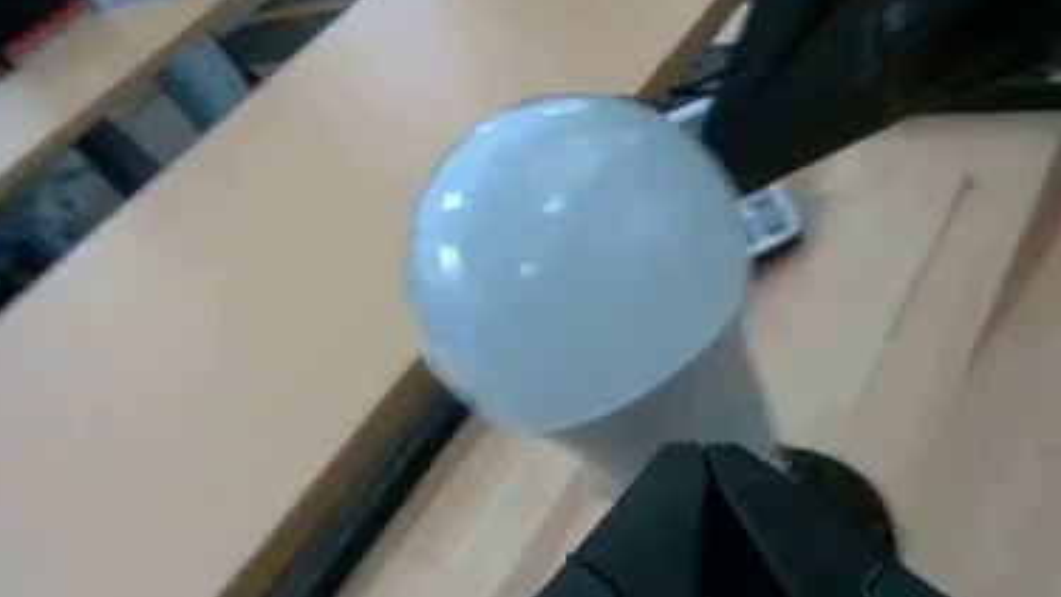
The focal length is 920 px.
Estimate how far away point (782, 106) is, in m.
0.16
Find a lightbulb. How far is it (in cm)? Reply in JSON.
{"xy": [575, 270], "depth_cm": 13.0}
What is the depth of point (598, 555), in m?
0.07
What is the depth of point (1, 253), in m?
2.12
